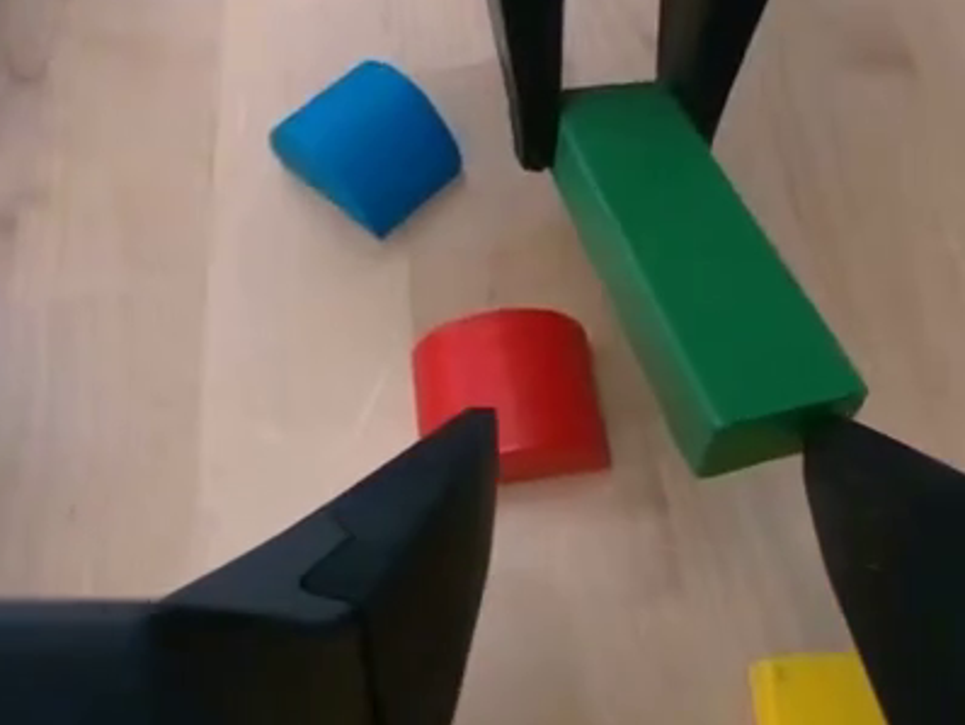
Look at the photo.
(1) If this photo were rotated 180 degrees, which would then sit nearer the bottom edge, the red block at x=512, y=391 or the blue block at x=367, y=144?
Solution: the blue block
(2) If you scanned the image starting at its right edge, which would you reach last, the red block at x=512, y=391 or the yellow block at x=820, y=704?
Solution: the red block
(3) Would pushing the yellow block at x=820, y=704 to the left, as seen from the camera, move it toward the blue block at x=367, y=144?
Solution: yes
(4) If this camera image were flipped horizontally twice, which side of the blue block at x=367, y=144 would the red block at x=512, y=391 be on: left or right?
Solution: right
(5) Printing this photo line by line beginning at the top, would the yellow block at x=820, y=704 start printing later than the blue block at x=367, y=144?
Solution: yes
